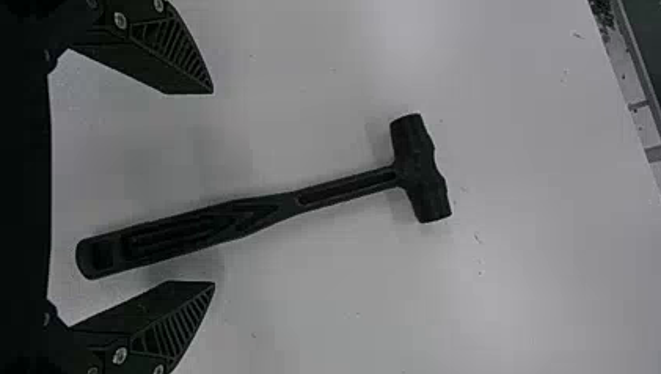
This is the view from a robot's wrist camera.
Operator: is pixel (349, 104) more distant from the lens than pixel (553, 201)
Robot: no
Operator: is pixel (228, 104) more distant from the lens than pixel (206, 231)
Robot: yes
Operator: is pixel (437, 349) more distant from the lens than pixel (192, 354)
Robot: yes
